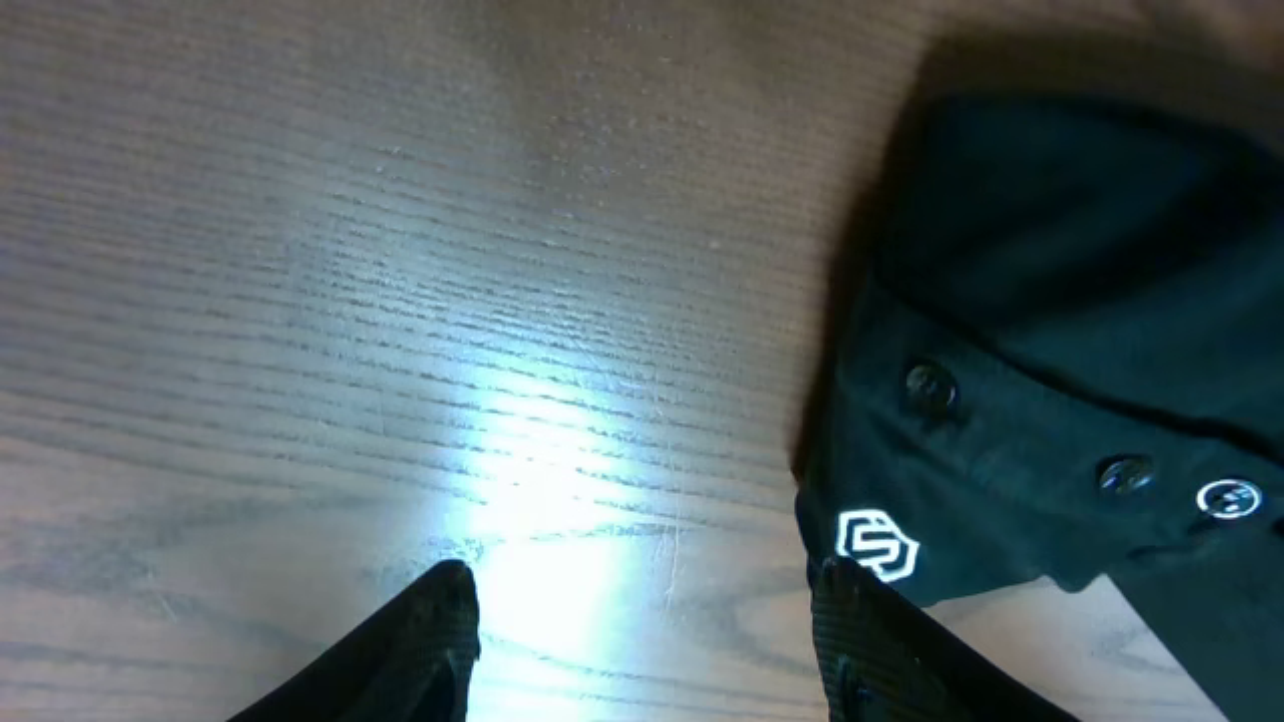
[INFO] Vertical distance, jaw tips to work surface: 0.10m
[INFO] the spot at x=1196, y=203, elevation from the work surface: 0.05m
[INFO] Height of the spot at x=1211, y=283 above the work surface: 0.06m
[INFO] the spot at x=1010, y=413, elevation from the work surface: 0.06m
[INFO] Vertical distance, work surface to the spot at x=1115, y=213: 0.05m
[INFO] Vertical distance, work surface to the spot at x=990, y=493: 0.06m
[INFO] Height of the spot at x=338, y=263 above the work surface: 0.00m
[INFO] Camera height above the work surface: 0.18m
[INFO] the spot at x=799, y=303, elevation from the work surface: 0.00m
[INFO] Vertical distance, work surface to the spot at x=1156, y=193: 0.05m
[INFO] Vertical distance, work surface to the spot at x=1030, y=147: 0.03m
